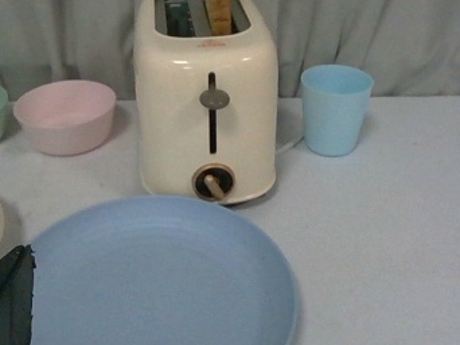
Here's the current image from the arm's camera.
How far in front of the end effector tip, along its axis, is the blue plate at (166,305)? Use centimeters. Something like 22 centimetres.
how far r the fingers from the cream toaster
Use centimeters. Something like 35 centimetres.
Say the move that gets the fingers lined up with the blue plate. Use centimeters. Roughly 2 centimetres to the left and 26 centimetres down.
